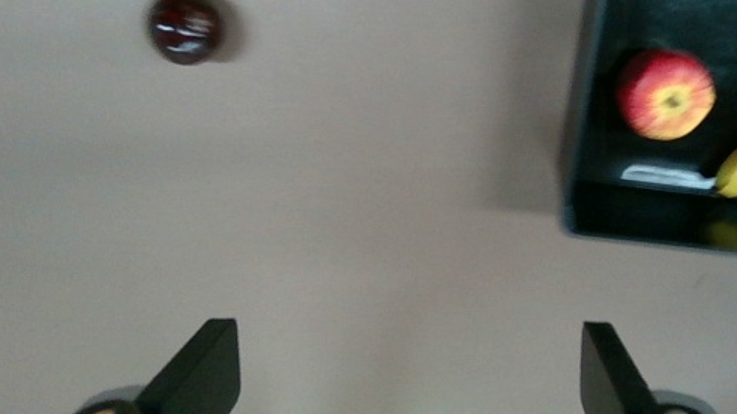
Sliding the camera sideways to centre the apple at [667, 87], which way should it move, left or right?
right
A crop window starts centred on the image; to move it farther from the apple, should it slide left or right?
left
